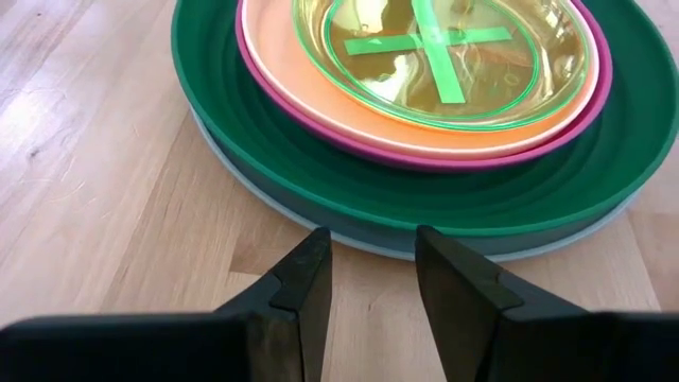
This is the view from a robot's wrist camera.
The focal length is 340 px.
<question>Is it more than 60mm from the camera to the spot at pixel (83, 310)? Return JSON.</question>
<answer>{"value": true}</answer>
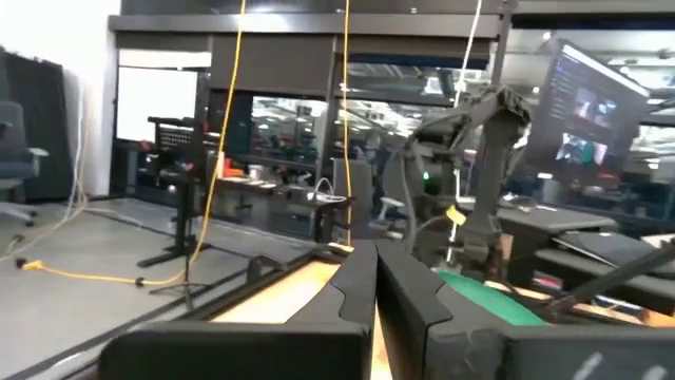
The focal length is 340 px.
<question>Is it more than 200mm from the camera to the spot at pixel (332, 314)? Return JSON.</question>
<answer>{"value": false}</answer>
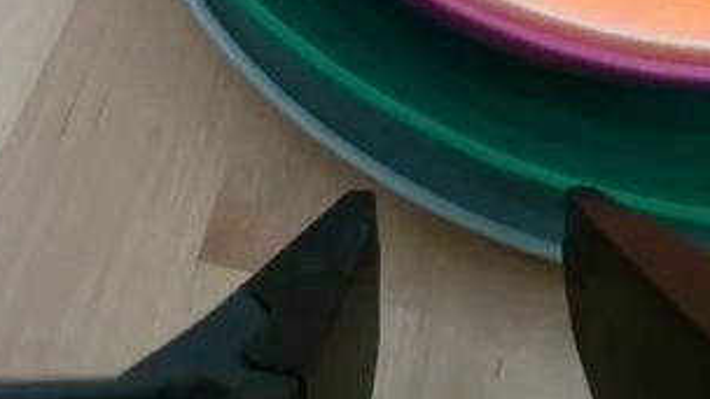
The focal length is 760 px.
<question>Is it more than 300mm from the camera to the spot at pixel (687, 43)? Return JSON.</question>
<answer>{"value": false}</answer>
